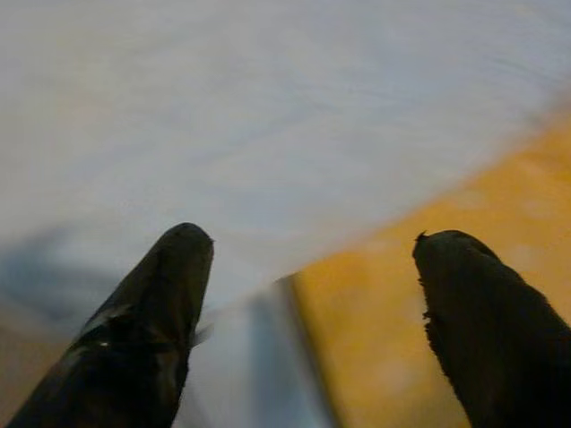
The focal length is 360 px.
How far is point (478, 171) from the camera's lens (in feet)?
0.60

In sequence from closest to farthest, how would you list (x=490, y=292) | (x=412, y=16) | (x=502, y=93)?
1. (x=490, y=292)
2. (x=502, y=93)
3. (x=412, y=16)

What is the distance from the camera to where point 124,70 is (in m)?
0.27

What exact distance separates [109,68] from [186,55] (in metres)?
0.06

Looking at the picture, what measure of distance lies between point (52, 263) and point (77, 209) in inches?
1.33

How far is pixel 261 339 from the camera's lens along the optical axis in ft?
0.56

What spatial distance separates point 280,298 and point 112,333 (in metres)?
0.12

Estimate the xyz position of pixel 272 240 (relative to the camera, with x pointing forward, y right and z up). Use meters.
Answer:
(0.183, -0.006, -0.013)

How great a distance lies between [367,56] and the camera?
23.7 cm

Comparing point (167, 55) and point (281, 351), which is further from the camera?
point (167, 55)

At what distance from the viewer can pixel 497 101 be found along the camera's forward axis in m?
0.20

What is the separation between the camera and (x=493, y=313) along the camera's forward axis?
0.07 m

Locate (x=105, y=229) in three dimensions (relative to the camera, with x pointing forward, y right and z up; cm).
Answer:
(20.7, -10.2, -0.9)

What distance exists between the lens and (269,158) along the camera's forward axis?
210 mm

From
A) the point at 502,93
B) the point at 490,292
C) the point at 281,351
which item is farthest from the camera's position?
the point at 502,93

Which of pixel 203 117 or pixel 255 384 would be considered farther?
pixel 203 117

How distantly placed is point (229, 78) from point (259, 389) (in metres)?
0.19

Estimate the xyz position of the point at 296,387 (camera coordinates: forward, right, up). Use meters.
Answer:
(0.167, 0.005, -0.079)

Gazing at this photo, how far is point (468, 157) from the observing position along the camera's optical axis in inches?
7.44

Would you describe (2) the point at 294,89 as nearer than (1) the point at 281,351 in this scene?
No

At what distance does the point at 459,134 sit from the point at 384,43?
8.7cm

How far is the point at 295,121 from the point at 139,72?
0.424 ft

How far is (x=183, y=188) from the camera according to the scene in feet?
0.69
